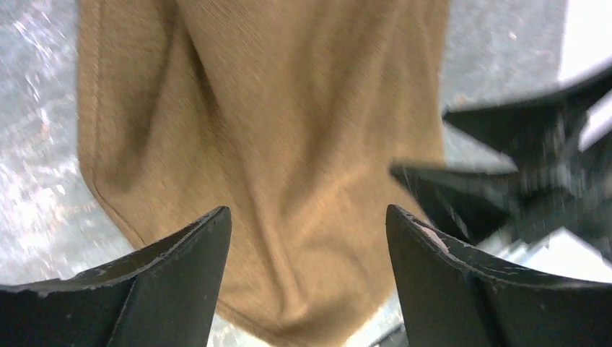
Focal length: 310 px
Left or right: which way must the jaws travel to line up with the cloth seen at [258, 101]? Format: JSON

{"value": "left"}

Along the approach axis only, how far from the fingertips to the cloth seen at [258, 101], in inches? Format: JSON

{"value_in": 4.4}

